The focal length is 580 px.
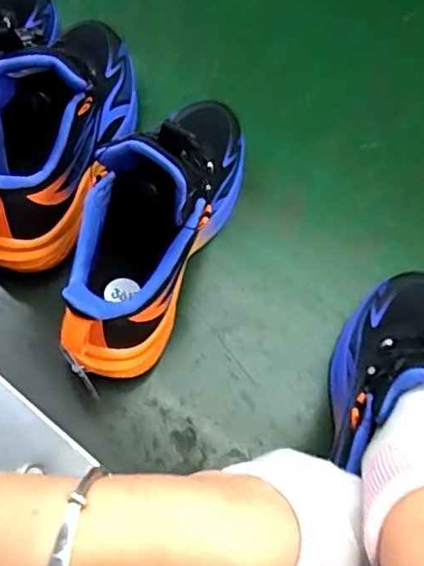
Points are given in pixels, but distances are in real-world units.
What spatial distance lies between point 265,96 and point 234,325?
0.707 feet

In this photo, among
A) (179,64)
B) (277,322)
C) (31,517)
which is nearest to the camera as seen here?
(31,517)

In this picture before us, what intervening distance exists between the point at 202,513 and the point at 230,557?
0.066 ft

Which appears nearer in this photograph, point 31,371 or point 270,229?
point 31,371

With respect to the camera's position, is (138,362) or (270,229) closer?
(138,362)

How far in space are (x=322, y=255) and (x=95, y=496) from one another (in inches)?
11.80

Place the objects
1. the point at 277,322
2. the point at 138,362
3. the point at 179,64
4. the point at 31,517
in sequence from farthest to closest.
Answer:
the point at 179,64, the point at 277,322, the point at 138,362, the point at 31,517

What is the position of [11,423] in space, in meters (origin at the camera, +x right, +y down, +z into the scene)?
(-0.137, 0.096, 0.383)

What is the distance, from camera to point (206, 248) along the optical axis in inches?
18.98

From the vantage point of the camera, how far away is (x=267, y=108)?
1.738 ft

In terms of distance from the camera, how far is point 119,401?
0.426 metres

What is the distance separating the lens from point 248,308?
1.516 ft

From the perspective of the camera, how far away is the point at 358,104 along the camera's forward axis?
53.3cm

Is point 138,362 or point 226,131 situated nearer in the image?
point 138,362

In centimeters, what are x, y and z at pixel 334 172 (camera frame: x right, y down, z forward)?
(10.3, -9.5, 51.7)

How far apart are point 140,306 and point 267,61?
0.965ft

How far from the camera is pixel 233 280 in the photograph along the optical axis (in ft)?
1.548

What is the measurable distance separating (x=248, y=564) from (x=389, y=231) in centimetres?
32.1

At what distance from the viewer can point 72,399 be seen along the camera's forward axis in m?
0.422

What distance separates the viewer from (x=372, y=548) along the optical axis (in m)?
0.258

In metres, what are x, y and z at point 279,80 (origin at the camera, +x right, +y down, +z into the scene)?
(0.059, -0.182, 0.535)

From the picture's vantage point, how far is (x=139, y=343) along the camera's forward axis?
0.402 meters

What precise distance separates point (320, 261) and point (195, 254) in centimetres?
10.1
